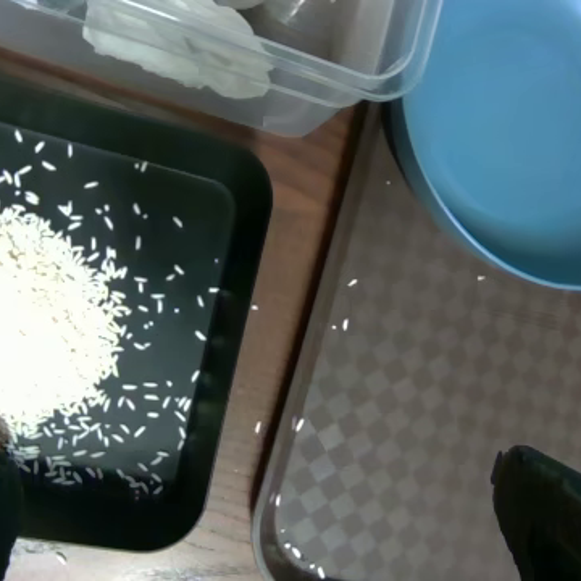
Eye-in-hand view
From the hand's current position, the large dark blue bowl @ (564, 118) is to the right.
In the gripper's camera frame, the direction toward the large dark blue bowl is up.
